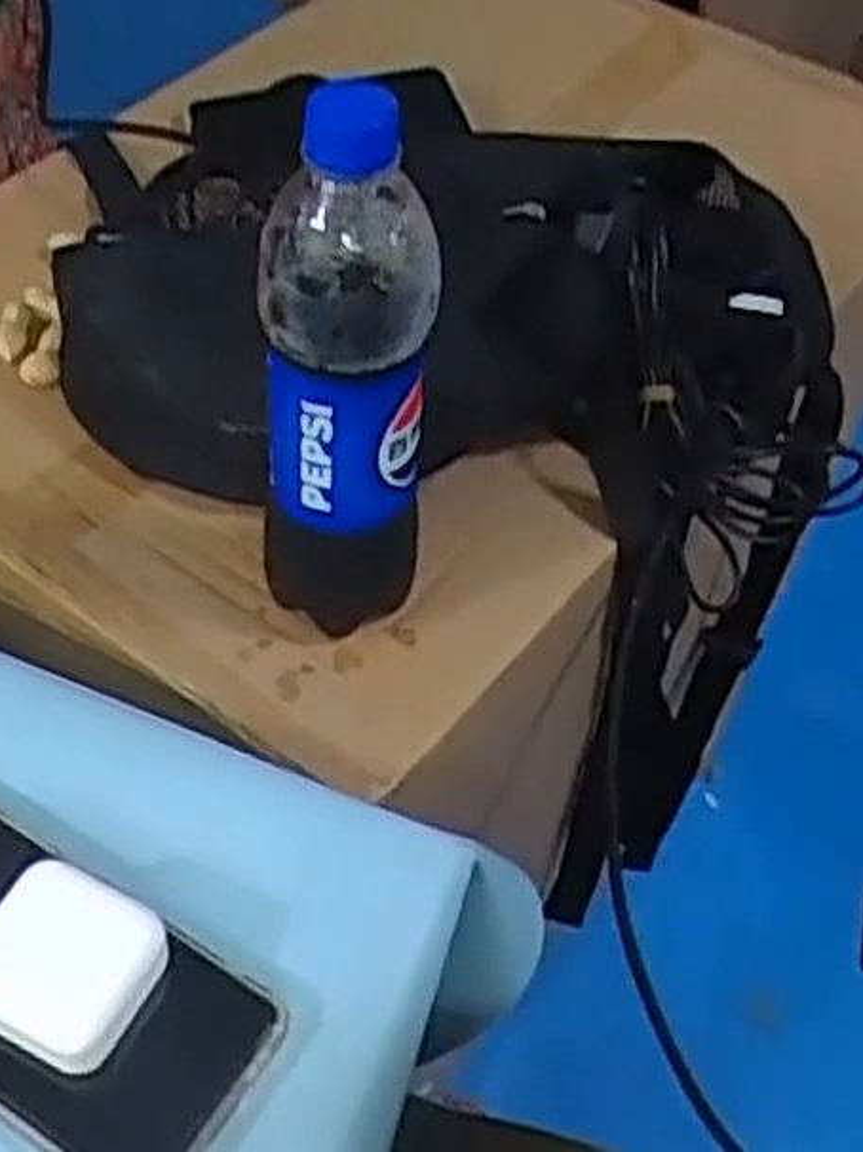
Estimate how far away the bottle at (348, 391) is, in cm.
52.7
